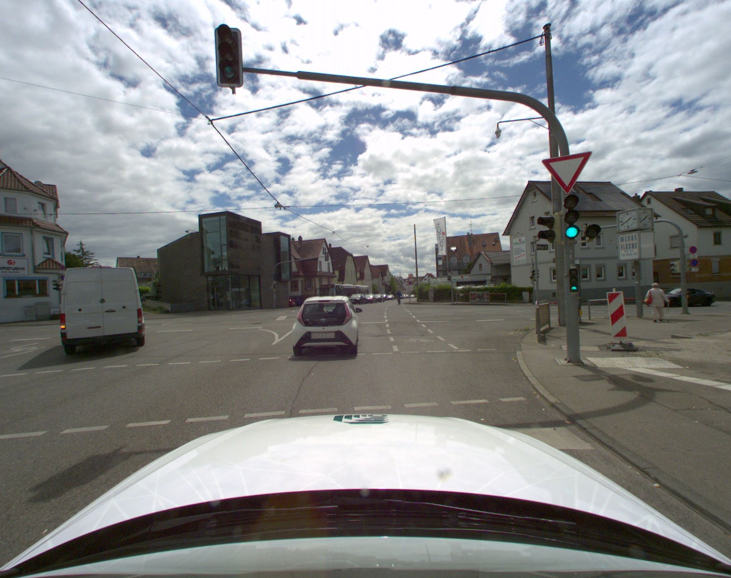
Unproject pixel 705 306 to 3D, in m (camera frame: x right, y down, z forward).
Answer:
(25.25, 1.27, 25.37)

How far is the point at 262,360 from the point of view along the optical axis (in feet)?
25.2

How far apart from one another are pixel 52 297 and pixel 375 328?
93.8ft

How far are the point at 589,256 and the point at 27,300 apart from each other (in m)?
48.6

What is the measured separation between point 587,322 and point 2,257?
38596 mm

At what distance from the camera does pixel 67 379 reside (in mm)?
6379

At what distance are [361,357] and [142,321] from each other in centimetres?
681

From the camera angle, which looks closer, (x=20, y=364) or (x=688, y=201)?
(x=20, y=364)

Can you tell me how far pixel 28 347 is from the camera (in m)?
11.6

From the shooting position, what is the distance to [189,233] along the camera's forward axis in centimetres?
3517

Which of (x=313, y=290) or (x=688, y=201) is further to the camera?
(x=313, y=290)

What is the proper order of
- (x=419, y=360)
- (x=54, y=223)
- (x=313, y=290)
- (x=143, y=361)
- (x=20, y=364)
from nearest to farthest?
(x=419, y=360)
(x=143, y=361)
(x=20, y=364)
(x=54, y=223)
(x=313, y=290)

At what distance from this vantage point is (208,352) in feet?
29.4

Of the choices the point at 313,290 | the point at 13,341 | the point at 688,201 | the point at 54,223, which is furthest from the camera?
the point at 313,290

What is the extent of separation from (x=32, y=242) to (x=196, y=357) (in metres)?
28.2

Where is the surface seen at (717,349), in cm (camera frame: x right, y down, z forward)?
(708, 120, 688)

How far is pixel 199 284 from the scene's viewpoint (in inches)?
1332

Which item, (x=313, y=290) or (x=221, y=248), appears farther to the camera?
(x=313, y=290)

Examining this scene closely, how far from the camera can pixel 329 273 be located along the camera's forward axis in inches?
2281

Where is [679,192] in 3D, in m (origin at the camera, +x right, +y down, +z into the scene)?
(36.29, -11.03, 39.44)

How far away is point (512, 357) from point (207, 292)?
3272 cm

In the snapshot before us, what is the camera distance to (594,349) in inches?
307

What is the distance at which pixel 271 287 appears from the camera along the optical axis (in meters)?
37.7
